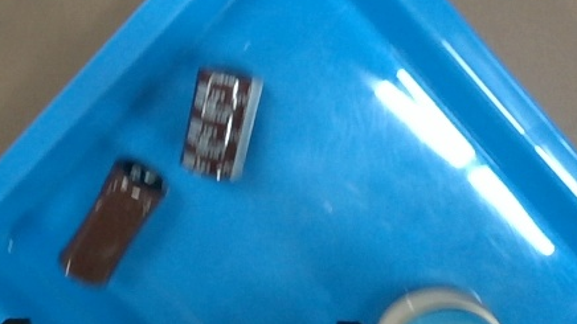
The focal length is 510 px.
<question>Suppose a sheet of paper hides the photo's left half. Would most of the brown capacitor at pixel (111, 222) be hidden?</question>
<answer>yes</answer>
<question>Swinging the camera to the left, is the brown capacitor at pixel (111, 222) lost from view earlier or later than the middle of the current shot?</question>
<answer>later</answer>
